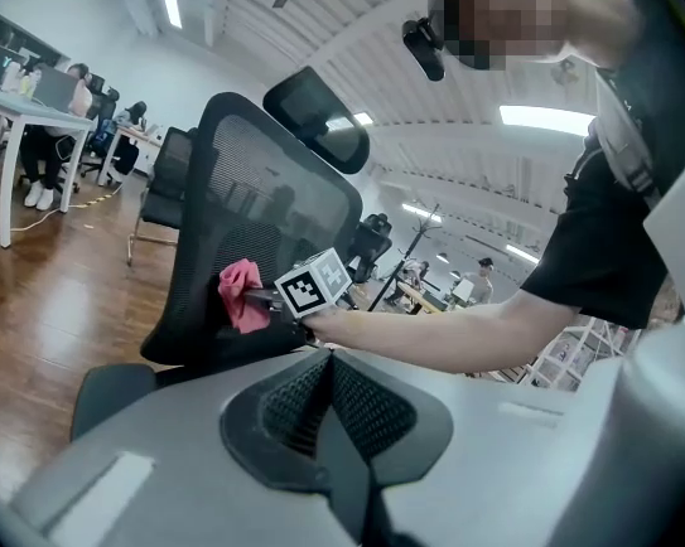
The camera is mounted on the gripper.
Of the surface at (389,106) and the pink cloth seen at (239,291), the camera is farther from the surface at (389,106).
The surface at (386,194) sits 501 cm from the camera.
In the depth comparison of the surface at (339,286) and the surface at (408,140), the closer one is the surface at (339,286).
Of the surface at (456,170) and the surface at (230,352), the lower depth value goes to the surface at (230,352).
